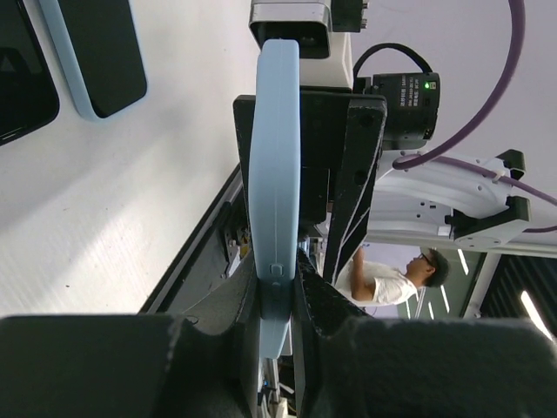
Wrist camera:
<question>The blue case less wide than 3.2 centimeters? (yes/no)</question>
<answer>yes</answer>
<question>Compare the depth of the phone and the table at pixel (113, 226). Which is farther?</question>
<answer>The table, it's more distant.</answer>
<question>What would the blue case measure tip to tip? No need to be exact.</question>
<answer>Looks like 11 centimeters.</answer>
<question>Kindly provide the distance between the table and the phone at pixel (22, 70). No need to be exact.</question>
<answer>I get 13 centimeters.</answer>
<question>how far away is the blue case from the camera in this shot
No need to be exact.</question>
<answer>That's 9 centimeters.</answer>
